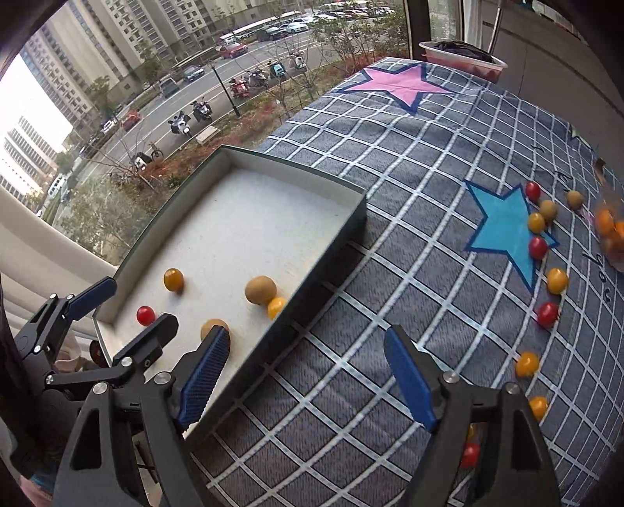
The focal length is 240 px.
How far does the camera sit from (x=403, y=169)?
228 millimetres

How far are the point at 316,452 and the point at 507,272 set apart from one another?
0.222m

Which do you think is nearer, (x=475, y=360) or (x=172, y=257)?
(x=475, y=360)

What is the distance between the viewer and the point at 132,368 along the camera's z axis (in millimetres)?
95

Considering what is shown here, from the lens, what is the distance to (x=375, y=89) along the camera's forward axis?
31.5 centimetres

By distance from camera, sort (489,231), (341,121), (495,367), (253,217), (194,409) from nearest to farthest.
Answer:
(194,409)
(495,367)
(489,231)
(253,217)
(341,121)

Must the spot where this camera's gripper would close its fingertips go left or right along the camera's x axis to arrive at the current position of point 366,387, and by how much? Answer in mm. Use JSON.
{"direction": "right", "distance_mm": 44}

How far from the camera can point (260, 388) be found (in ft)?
0.580

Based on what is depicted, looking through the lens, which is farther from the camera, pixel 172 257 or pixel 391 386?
pixel 172 257

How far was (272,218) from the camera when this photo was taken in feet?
0.787

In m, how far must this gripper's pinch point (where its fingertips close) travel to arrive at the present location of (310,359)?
0.060

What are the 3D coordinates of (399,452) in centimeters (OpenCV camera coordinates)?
(7.1, 13.9, 12.9)

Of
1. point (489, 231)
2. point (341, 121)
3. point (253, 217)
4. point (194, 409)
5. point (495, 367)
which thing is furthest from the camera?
point (341, 121)

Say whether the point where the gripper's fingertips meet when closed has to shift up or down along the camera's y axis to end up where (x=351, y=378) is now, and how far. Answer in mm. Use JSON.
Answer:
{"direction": "down", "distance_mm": 47}

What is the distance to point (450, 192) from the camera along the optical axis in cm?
20.5

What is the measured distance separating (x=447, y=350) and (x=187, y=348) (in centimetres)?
22.8

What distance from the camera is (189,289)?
229mm

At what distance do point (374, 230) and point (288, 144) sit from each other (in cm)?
17.5

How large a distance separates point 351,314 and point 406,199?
0.126 m

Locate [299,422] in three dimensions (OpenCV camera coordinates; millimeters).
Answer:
(-5, 121, 158)

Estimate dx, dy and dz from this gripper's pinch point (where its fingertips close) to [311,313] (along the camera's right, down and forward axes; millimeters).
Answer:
(4, 1, 64)

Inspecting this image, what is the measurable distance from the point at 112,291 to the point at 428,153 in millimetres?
360

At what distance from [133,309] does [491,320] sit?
37.8 centimetres

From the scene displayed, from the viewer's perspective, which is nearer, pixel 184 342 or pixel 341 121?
pixel 184 342

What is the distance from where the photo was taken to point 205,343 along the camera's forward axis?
9.5 cm

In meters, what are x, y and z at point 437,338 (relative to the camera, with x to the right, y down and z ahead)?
(0.101, 0.055, 0.158)

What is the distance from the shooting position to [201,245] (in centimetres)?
25.0
